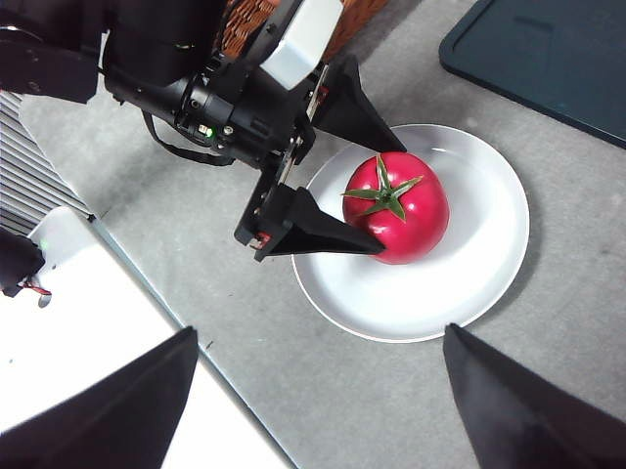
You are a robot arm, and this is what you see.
> Camera-to-tomato range? (in cm)
Roughly 29.0 centimetres.
> the tomato how wide
(in cm)
Probably around 6.3 centimetres.
> Checking: how far is the plate from my camera right now? (in cm)
About 34.1 centimetres.
> How far from the plate near [381, 302] is the tomato near [394, 197]? (in cm)
The distance is about 9.3 centimetres.
